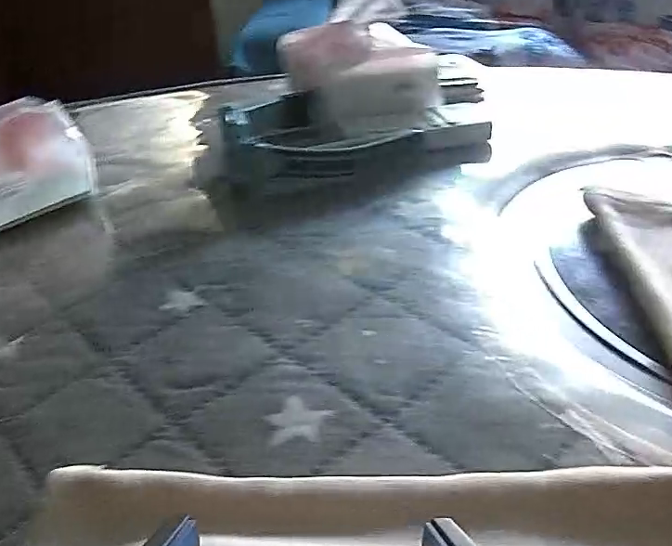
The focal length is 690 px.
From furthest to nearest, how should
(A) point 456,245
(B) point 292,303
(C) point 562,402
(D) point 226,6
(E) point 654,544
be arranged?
(D) point 226,6 > (A) point 456,245 > (B) point 292,303 > (C) point 562,402 > (E) point 654,544

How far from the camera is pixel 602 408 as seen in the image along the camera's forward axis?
229 mm

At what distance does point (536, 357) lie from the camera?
25.6 cm

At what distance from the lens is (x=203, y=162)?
45.1 cm

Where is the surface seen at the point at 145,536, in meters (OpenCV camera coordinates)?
(-0.057, 0.077, 0.189)

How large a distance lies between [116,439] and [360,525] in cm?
9.8

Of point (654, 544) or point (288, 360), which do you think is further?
point (288, 360)

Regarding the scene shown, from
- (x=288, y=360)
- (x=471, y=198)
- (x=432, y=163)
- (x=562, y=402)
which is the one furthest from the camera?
(x=432, y=163)

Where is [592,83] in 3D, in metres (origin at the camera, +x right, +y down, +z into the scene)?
(0.223, -0.171, 0.561)

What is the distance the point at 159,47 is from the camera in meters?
2.28

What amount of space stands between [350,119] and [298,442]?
275 millimetres

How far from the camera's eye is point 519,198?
0.37 m

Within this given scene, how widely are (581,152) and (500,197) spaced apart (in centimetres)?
9.6

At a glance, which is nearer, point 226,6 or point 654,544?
point 654,544

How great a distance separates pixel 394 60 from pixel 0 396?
325mm

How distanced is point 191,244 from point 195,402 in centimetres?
12.4

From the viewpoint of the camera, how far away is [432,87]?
463 millimetres

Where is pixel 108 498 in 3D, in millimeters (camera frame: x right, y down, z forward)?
(-70, 67, 194)

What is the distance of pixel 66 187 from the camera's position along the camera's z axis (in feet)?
1.32

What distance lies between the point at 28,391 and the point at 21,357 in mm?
28

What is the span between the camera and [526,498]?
0.622ft

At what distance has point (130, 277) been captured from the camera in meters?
0.33
